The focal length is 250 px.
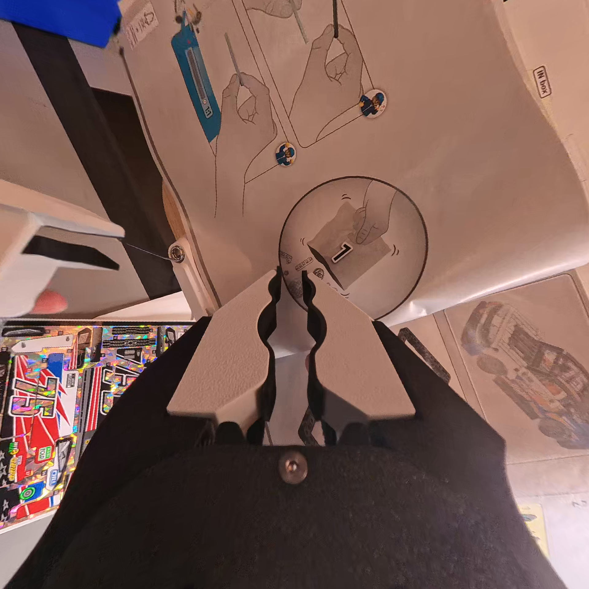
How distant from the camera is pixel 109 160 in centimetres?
29.8

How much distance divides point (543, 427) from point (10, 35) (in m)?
0.559

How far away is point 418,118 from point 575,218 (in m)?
0.078

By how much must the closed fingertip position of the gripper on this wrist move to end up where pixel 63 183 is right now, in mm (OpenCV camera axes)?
(-245, -103, 109)

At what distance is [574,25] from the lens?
10.4 centimetres

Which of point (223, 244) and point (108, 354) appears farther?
point (108, 354)

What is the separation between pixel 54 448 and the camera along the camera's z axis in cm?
21.3

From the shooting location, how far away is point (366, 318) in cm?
9.5

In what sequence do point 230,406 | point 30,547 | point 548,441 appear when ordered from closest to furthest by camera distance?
1. point 230,406
2. point 548,441
3. point 30,547

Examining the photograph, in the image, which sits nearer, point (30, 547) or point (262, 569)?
point (262, 569)

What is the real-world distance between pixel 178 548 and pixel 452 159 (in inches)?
6.10

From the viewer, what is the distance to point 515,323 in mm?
118

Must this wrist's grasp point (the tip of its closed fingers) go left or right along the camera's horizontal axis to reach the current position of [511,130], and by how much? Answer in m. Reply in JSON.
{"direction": "right", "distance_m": 0.092}

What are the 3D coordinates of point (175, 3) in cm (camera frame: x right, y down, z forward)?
(-7.0, -17.2, 14.6)

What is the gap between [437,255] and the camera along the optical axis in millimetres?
120

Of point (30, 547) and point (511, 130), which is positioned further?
point (30, 547)

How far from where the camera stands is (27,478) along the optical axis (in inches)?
7.89

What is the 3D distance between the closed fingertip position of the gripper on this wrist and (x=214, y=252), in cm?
5.6

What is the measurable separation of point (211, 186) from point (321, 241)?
3.18 inches

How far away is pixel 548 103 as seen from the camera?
0.361 feet

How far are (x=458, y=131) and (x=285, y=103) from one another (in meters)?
0.088

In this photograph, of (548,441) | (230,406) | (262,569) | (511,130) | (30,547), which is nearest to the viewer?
(262,569)

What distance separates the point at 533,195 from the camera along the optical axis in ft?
0.344

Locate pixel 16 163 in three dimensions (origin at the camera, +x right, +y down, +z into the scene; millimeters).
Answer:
(-269, -126, 239)

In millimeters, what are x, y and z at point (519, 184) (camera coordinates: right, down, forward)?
(97, -47, 106)

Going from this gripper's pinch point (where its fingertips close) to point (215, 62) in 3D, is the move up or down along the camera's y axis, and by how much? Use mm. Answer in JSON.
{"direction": "up", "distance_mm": 121}

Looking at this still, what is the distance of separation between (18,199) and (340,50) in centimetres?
18.0
